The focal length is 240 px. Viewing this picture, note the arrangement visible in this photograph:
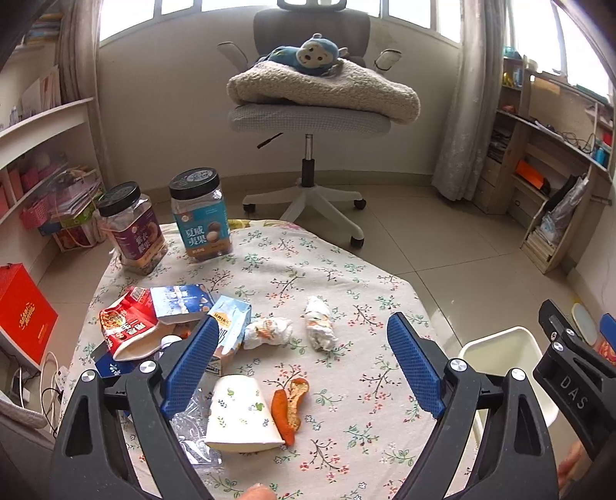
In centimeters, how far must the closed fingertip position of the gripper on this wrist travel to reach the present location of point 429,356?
7.3

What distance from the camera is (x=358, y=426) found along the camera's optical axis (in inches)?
8.74

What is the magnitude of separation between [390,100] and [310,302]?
55.8cm

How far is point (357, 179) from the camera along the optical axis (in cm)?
136.4

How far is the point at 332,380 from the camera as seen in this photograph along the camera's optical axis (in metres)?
0.273

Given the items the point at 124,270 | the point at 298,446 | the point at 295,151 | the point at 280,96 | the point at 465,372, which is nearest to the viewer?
the point at 465,372

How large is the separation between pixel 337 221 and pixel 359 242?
0.374 ft

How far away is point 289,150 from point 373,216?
0.574m

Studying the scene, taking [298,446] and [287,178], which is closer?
[298,446]

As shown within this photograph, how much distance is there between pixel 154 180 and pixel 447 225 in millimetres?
1634

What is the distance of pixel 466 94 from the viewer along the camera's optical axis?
32.70 inches

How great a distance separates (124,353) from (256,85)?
25.84 inches

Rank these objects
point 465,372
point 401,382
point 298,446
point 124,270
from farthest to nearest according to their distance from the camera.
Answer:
point 124,270 > point 401,382 > point 298,446 > point 465,372

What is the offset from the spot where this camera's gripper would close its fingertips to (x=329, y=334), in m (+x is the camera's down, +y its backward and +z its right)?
(0.070, -0.169, 0.034)

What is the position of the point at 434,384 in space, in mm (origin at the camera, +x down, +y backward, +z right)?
(45, -64, 45)

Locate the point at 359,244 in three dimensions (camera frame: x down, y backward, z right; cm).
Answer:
(-3.8, -89.5, 21.6)

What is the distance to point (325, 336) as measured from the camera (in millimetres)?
299

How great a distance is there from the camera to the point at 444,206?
1237 millimetres

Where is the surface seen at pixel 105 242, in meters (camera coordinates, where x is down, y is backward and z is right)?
(-0.063, -0.912, -1.024)

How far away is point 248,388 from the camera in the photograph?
0.219 meters

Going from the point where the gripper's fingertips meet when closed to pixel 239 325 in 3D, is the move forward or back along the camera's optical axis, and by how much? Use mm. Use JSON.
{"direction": "forward", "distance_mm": 163}

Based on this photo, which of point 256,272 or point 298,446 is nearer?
point 298,446

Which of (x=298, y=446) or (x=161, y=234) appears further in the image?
(x=161, y=234)

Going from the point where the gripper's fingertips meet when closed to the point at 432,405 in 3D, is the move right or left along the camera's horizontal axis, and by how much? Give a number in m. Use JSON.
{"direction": "right", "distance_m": 0.045}

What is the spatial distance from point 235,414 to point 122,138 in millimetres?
1404

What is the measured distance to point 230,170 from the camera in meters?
1.210

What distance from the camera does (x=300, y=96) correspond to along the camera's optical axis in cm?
52.3
